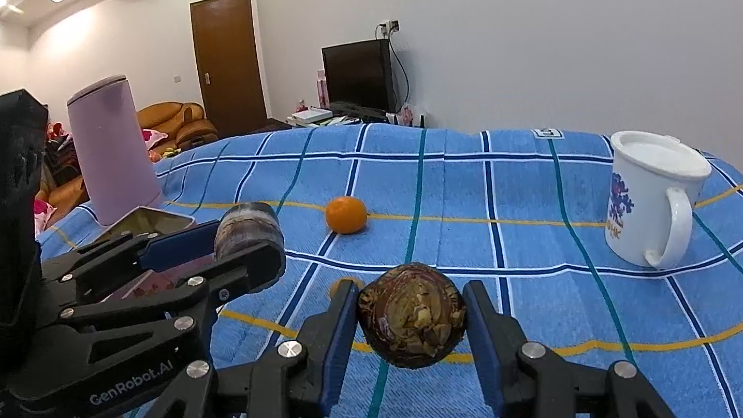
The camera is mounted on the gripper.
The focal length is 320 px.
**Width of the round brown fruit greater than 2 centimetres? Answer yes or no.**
yes

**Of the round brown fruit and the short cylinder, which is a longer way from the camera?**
the short cylinder

